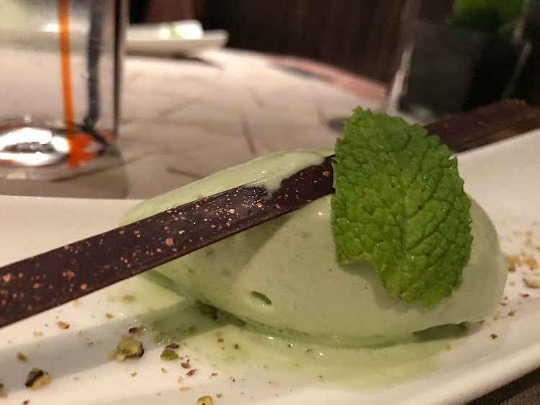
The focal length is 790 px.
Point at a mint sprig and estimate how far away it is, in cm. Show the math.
Position in the image: (401, 207)
Edge pixels: (361, 108), (437, 300)
Size in pixels = √((437 - 361)² + (300 - 108)²) = 206 px
Actual size ≈ 3.7 cm
Distance = focal length × actual size / size in pixels = 790 × 3.7 / 206 = 14.2 cm
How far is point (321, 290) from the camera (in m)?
0.144
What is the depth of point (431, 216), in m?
0.143
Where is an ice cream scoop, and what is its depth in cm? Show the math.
Position in the image: (312, 274)
Edge pixels: (122, 220), (497, 303)
Size in pixels = √((497 - 122)² + (303 - 220)²) = 384 px
Actual size ≈ 7.1 cm
Distance = focal length × actual size / size in pixels = 790 × 7.1 / 384 = 14.6 cm
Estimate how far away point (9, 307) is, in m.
0.120
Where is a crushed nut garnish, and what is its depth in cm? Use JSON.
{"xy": [127, 349], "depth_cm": 13.6}
